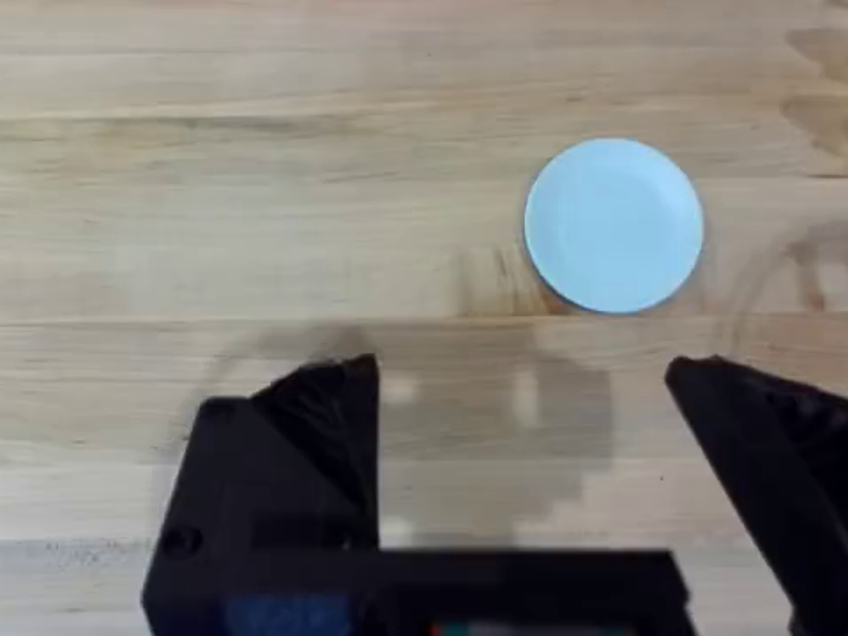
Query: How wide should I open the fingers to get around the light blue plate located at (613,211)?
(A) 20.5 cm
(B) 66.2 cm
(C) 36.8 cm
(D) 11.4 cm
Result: D
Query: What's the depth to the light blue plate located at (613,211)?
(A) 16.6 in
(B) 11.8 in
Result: A
